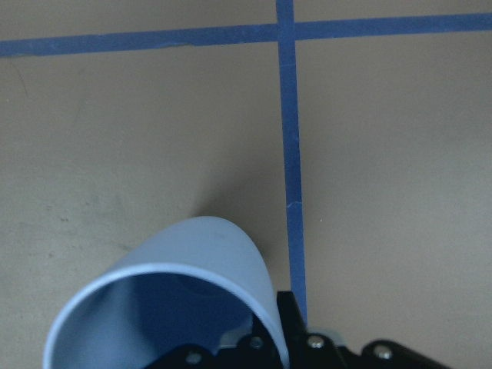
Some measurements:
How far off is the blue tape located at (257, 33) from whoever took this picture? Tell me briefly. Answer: About 8.0 in from the camera.
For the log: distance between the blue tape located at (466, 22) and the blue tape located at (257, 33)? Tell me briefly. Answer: roughly 4.8 in
